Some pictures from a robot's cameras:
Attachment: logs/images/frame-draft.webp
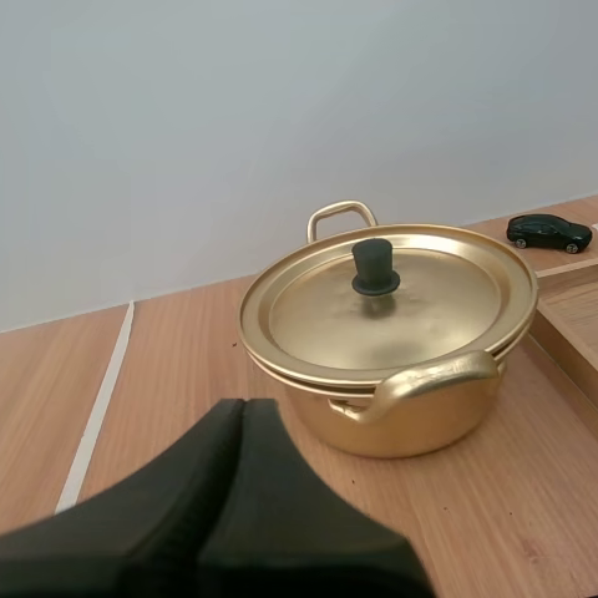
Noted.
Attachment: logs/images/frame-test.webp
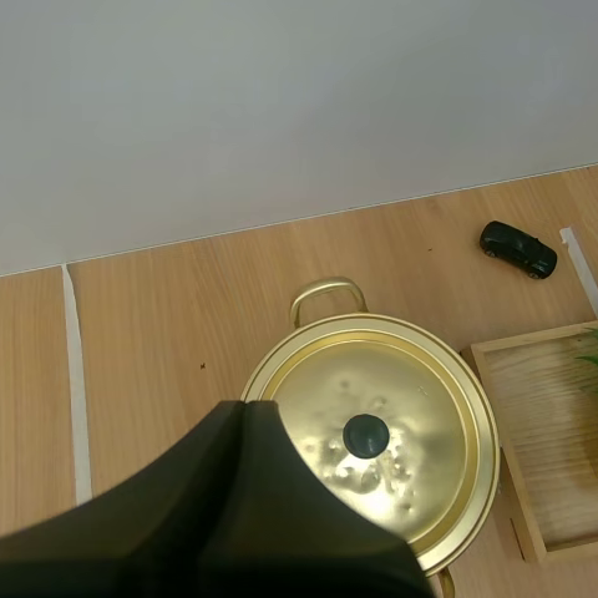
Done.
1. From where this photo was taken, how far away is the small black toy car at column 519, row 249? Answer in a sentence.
Along the camera's viewing axis, the small black toy car at column 519, row 249 is 41.3 cm out.
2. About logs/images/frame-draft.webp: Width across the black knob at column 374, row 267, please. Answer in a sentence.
The black knob at column 374, row 267 is approximately 2.1 cm in width.
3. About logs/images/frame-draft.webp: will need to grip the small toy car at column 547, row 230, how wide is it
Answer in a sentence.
The physical width of the small toy car at column 547, row 230 comes out to 3.0 cm.
